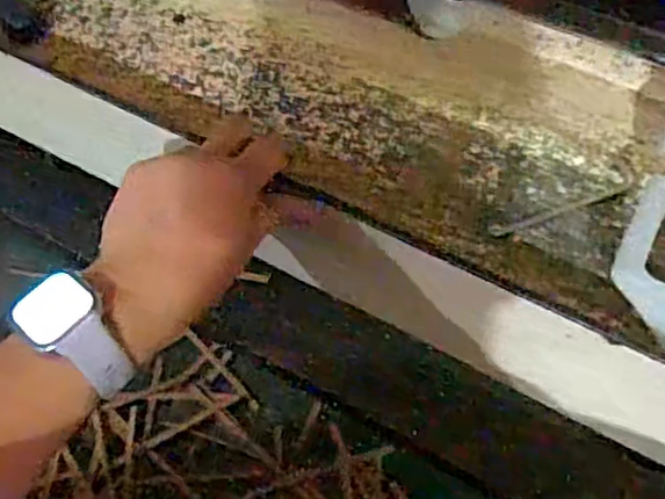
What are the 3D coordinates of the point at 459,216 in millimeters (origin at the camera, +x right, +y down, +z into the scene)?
(77, -21, 473)

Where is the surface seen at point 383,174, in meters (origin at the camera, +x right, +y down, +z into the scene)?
(0.033, -0.048, 0.486)

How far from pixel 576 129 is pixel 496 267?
0.380 ft

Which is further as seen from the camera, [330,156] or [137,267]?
[330,156]

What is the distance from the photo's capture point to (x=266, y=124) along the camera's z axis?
0.505 m

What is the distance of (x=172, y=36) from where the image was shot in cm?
54.5

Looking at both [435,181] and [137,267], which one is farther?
[435,181]

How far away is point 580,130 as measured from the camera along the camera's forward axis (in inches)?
19.80

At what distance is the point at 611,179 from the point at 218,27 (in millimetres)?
290

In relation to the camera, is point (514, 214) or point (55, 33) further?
point (55, 33)

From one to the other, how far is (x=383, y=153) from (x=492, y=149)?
0.070m

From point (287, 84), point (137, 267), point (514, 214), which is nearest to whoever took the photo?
point (137, 267)

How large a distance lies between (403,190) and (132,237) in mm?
180

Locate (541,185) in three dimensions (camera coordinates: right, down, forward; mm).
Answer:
(130, -41, 483)

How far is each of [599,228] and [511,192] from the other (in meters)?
0.055

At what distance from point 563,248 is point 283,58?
22.9 cm

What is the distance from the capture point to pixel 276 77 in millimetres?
525

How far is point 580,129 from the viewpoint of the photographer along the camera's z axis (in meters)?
0.503

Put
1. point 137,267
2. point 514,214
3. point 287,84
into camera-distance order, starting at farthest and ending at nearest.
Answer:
point 287,84 > point 514,214 > point 137,267

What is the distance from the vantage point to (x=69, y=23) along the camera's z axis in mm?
545

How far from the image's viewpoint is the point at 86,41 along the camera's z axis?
0.536m

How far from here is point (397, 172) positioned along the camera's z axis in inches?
19.20

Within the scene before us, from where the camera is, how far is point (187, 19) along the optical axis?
552mm
